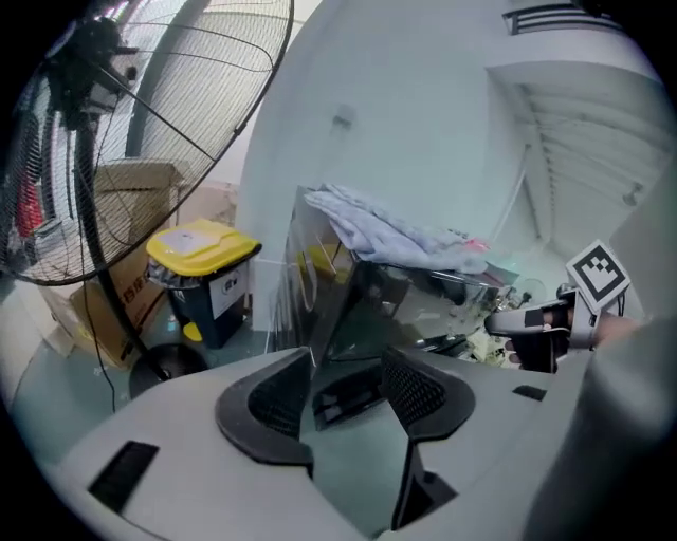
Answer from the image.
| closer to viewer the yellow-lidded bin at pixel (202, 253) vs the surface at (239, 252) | the yellow-lidded bin at pixel (202, 253) |
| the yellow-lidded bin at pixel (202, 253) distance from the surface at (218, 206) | 66.6 cm |
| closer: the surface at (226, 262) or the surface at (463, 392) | the surface at (463, 392) |
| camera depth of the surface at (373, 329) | 14.7 cm |
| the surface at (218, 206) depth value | 89.0 cm |
